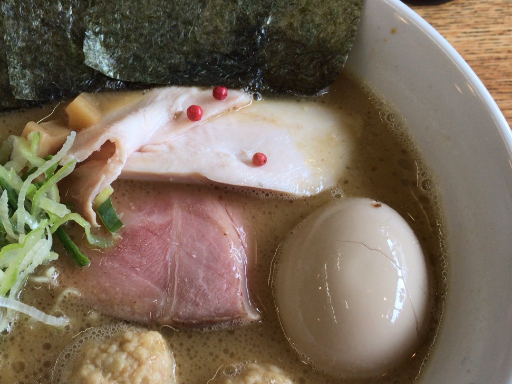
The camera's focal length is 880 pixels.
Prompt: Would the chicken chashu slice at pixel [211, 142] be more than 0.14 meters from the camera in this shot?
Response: yes

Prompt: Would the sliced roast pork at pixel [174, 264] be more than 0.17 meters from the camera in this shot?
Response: yes

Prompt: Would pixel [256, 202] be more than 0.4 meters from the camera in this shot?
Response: no

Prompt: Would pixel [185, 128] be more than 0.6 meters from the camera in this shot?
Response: no

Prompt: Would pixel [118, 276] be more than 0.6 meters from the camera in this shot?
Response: no

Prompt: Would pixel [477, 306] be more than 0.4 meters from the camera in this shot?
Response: no

